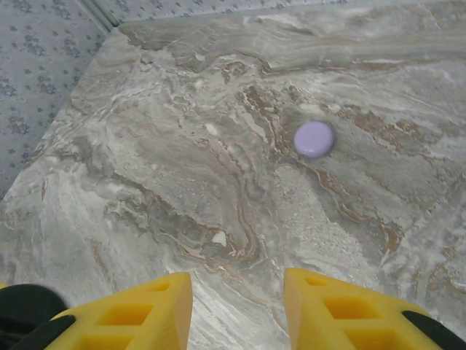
1. Before I do anything, I need to know how wide the lilac disc is. Answer in inches. Number only.
2.0
2. Checking: how far is the lilac disc from my camera right now? Answer in inches. Number only.
14.2
